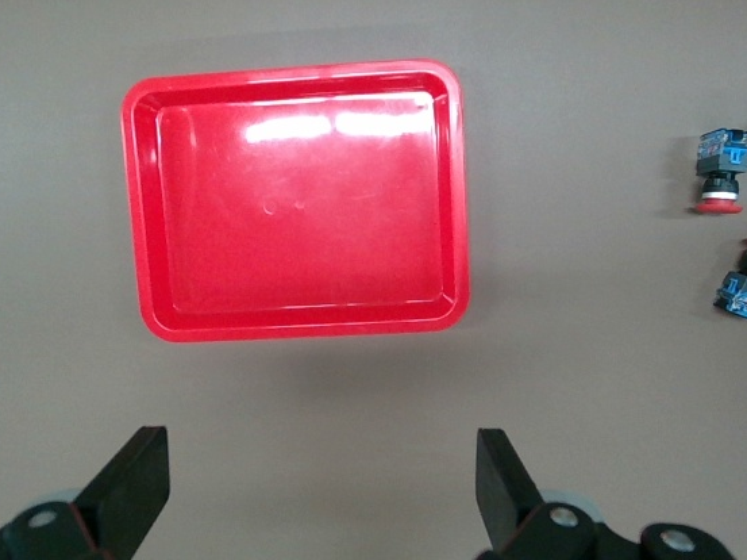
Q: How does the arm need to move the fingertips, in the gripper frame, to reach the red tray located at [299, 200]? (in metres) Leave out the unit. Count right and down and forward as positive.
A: (-0.050, -0.070, 0.384)
